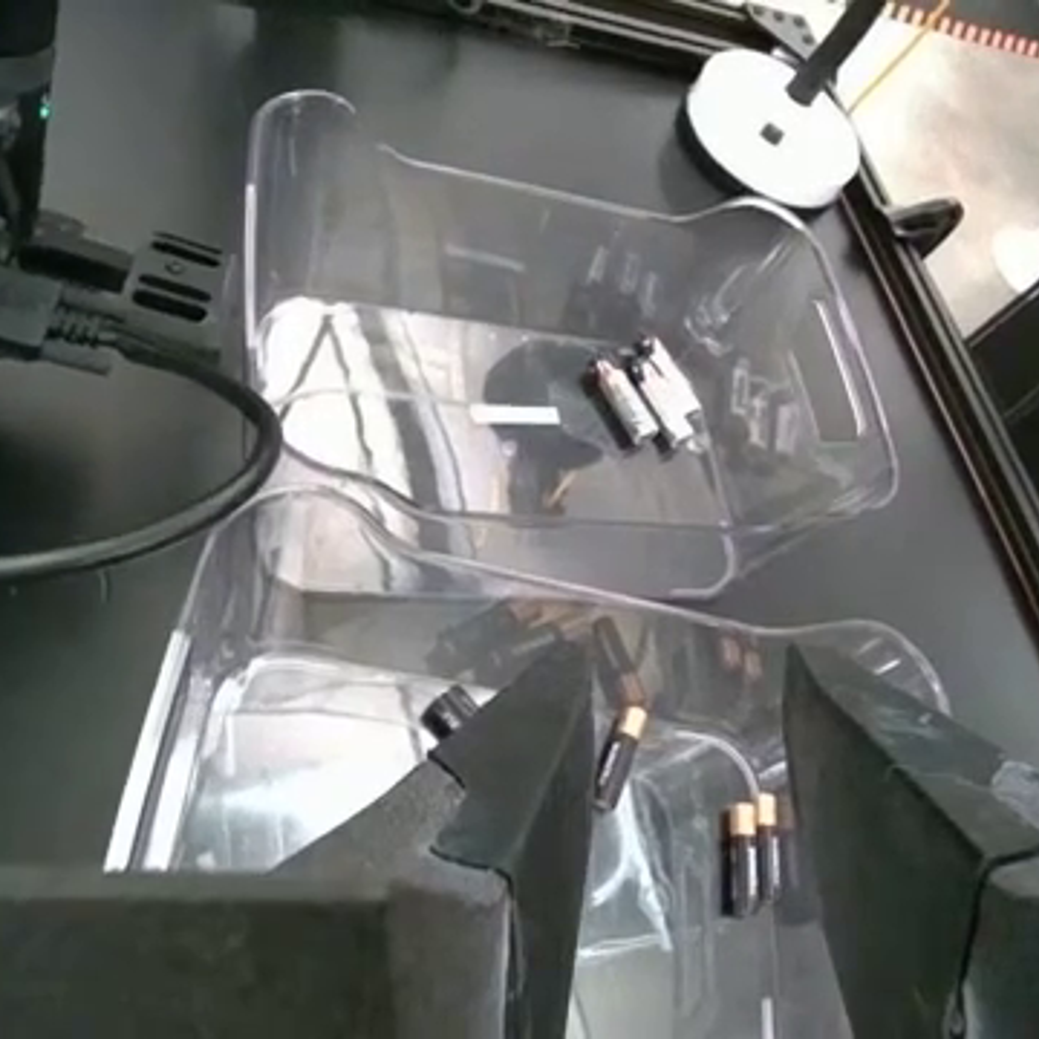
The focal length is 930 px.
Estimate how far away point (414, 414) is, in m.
0.427
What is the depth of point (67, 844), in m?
0.301
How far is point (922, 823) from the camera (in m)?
0.064
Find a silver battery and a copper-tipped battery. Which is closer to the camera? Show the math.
Silver battery: at (633, 417), depth ≈ 45.8 cm
Copper-tipped battery: at (621, 746), depth ≈ 36.4 cm
Compare the depths: 36.4 < 45.8
Answer: copper-tipped battery
